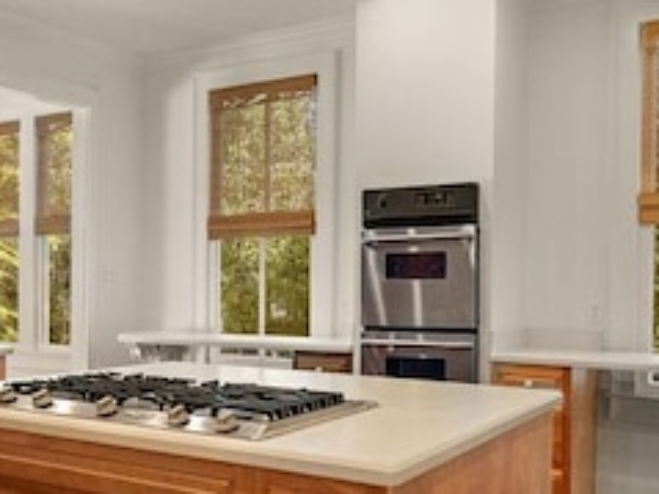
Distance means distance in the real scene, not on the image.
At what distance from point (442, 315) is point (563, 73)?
1.47 metres

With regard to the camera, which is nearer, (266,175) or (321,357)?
(321,357)

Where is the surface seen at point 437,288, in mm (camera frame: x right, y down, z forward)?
(535, 221, 4347)

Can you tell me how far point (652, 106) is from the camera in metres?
4.47

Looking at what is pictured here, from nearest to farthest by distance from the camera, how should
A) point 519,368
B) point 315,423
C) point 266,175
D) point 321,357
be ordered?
point 315,423 < point 519,368 < point 321,357 < point 266,175

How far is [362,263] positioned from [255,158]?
4.72 feet

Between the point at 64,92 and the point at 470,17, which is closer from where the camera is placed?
the point at 470,17

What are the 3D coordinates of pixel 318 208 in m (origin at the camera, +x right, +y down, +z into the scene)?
(-0.08, -0.23, 5.34)

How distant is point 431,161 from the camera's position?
4.47 metres

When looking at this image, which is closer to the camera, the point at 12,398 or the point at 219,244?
the point at 12,398

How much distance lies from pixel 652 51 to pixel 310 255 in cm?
221

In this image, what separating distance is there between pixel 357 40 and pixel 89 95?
6.17ft

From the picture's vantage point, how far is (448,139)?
4.44 meters

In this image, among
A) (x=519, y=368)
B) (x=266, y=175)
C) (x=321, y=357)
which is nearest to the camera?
(x=519, y=368)

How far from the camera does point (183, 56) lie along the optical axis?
19.4 feet

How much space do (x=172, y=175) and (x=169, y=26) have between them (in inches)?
40.6

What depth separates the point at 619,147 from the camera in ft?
14.8

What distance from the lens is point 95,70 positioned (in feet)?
18.6

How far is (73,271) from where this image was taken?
561 centimetres

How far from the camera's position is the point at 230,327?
18.8 feet

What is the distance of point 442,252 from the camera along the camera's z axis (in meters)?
4.35

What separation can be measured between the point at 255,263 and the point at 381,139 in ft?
4.83

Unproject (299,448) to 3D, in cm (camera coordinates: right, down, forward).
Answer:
(-6, 39, 161)
